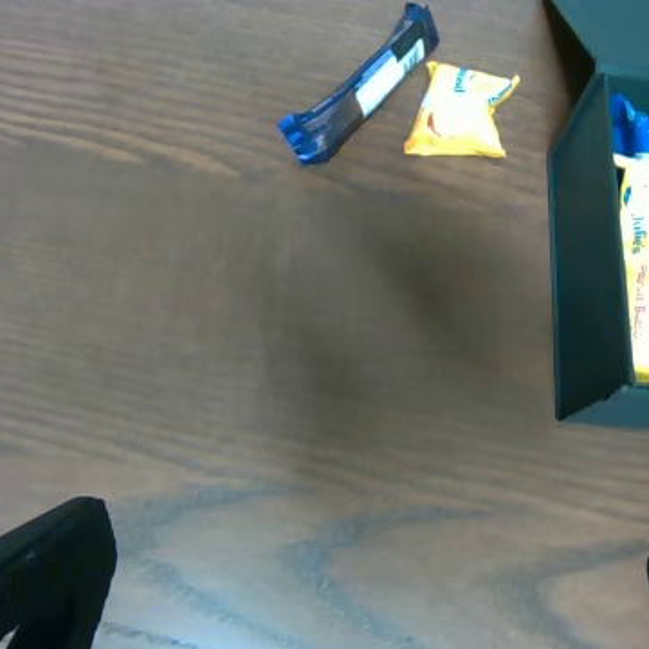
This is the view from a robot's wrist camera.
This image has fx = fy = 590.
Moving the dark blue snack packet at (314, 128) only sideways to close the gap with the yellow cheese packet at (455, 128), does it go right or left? Right
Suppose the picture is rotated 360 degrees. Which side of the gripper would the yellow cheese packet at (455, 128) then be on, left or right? Right
